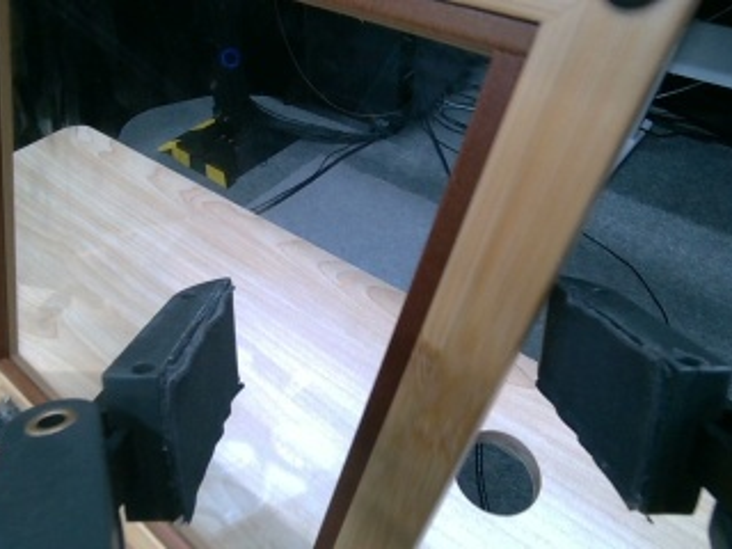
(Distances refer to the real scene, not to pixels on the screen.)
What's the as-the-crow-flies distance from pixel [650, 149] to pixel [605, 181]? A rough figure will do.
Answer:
~72in.
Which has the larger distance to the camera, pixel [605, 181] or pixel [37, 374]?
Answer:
Pixel [37, 374].
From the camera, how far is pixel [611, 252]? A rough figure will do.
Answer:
~52in.
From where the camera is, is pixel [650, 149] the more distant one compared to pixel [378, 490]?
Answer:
Yep.
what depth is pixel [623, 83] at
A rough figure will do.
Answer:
~3in.
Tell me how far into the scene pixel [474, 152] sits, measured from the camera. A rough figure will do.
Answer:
~3in.
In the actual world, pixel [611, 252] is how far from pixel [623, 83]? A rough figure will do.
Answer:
~55in.
